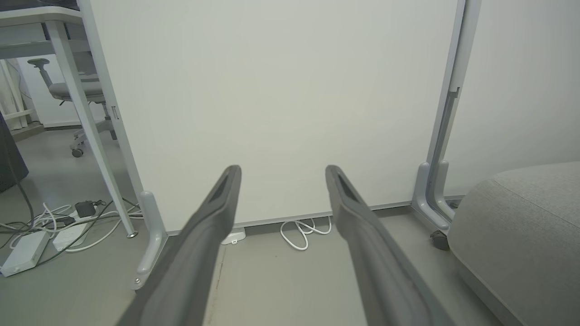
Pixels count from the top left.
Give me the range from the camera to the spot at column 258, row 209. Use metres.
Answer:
0.776 metres from the camera.
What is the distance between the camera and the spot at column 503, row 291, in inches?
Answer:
The depth is 17.1 inches.
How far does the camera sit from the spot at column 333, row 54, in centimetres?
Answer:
About 61.3 centimetres.
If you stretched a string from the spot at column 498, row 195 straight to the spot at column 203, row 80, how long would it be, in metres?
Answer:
Roughly 0.762 metres in a straight line.
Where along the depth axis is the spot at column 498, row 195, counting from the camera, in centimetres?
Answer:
47.1 centimetres, roughly.
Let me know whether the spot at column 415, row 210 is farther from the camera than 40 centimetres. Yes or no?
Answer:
Yes.
